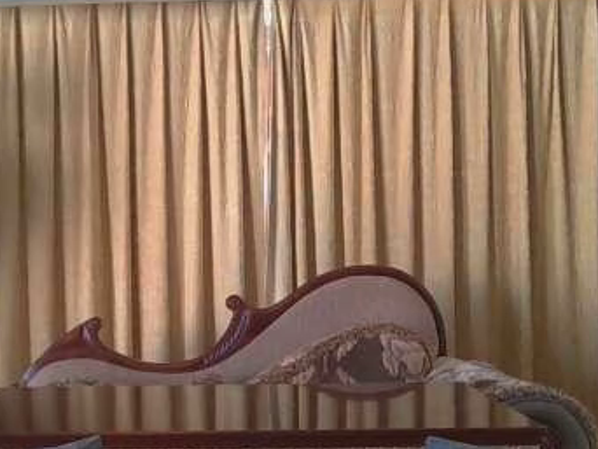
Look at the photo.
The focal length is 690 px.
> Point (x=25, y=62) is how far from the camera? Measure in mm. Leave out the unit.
3234
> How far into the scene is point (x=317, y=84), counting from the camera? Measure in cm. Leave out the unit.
335.1
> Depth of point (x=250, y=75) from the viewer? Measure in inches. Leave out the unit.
129.5
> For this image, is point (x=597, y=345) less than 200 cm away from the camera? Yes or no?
no
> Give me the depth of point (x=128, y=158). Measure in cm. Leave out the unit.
323.5
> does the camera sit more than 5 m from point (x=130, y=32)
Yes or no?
no
